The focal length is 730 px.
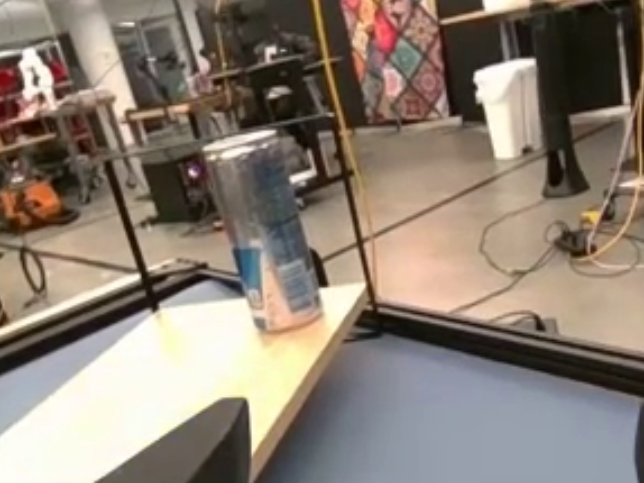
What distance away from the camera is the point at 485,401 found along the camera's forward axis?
0.45 meters

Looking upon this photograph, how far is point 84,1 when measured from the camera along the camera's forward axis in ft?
14.10

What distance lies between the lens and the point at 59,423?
0.48 metres

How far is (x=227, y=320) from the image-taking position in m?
0.60

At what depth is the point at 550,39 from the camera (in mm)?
3575

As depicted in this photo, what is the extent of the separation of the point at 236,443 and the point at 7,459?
16.15 inches

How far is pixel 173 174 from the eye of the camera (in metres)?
4.57

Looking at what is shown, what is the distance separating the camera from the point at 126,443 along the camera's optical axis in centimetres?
42.3

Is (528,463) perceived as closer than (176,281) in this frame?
Yes

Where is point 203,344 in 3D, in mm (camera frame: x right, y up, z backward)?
(-89, -79, -551)

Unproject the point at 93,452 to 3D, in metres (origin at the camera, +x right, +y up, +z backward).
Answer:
(-0.133, -0.123, -0.423)

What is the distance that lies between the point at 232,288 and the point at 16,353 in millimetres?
237

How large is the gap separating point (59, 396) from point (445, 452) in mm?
286

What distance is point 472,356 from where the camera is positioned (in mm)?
517

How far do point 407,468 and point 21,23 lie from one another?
4425mm

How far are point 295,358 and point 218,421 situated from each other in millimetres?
394

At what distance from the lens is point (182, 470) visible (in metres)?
0.08

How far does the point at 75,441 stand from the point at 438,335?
267 millimetres

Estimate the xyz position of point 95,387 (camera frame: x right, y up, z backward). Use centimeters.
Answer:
(-16.2, -10.6, -52.7)
